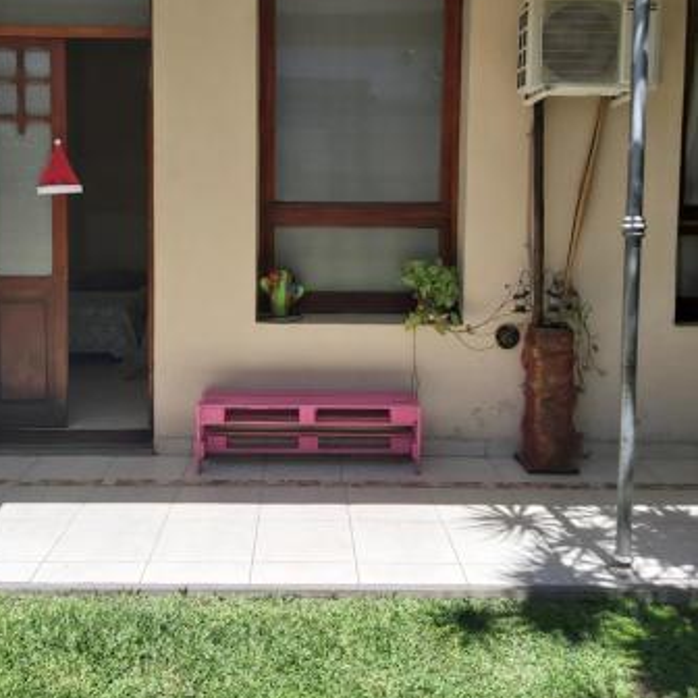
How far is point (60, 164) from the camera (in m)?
5.59
